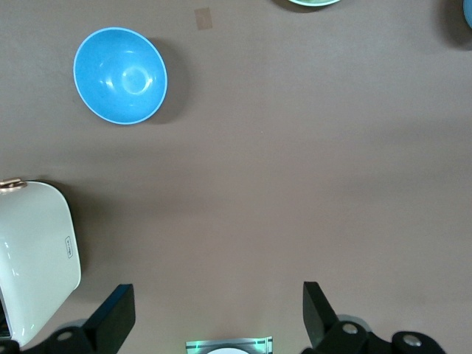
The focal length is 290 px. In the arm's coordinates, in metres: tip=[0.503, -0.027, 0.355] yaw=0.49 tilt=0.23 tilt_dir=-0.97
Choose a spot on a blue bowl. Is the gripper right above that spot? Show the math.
Blue bowl: pixel (120, 74)
Going straight down, the gripper lands at: (226, 151)
Offset right in the image ≈ -0.168 m
Offset up in the image ≈ 0.134 m
Image right, in the arm's axes = (cos(yaw), sin(yaw)) = (cos(0.49), sin(0.49)) = (0.882, 0.471)
Image up, in the arm's axes = (-sin(yaw), cos(yaw)) = (-0.471, 0.882)
Move = offset right · image right + offset up · image up = -0.168 · (0.882, 0.471) + 0.134 · (-0.471, 0.882) = (-0.211, 0.039) m
Target = tip + move = (0.503, -0.027) + (-0.211, 0.039) = (0.292, 0.012) m
Length of the move = √((-0.211)² + 0.039²) = 0.215 m
Lined up (within 0.02 m)? 0.215 ≥ 0.02, so no
